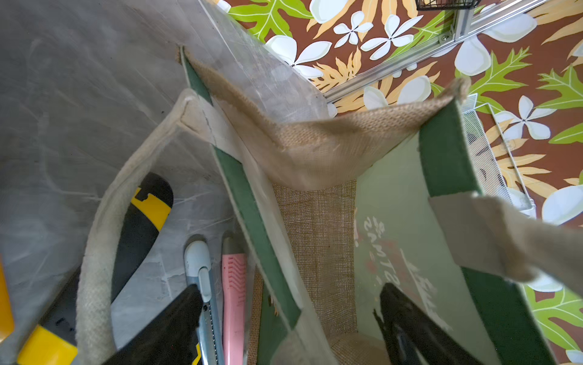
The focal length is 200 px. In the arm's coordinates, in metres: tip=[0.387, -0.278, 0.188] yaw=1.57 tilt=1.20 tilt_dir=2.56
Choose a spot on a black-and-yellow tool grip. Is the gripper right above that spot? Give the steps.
Black-and-yellow tool grip: pixel (49, 347)
Where the gripper would land: (135, 289)
Offset right in the image: about -0.045 m
Offset up in the image: about -0.031 m
Image right, in the arm's axes = (cos(yaw), sin(yaw)) = (cos(1.57), sin(1.57)) = (0.001, 1.000)
Image up, in the arm's axes = (-sin(yaw), cos(yaw)) = (-1.000, 0.001)
Move = offset right * image right + offset up * image up = -0.045 * (0.001, 1.000) + (-0.031) * (-1.000, 0.001) = (0.031, -0.045) m
New position = tip + move = (0.387, -0.278) + (0.031, -0.045) = (0.418, -0.323) m
Length of the move = sqrt(0.031^2 + (-0.045)^2) = 0.055 m
Lined up (within 0.02 m)? 0.055 >= 0.02, so no
